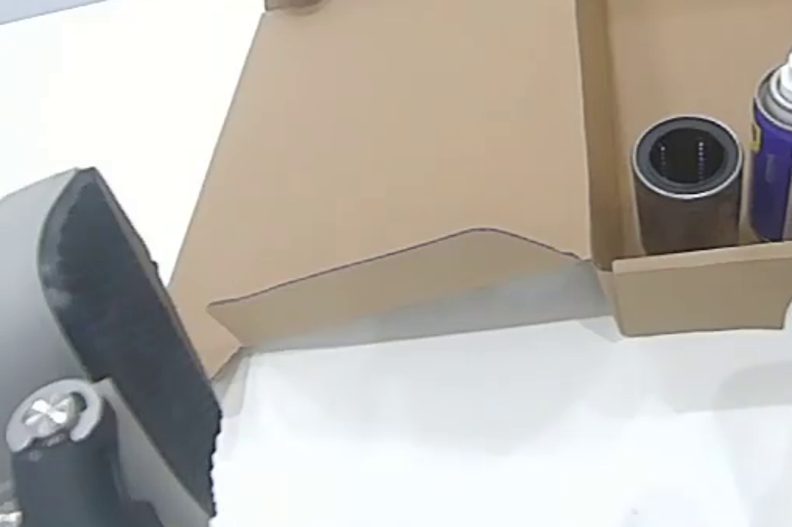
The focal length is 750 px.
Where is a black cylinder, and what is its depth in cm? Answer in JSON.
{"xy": [686, 162], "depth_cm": 36.6}
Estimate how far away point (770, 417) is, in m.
0.335
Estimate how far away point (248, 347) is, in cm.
41.7
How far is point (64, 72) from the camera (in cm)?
62.6
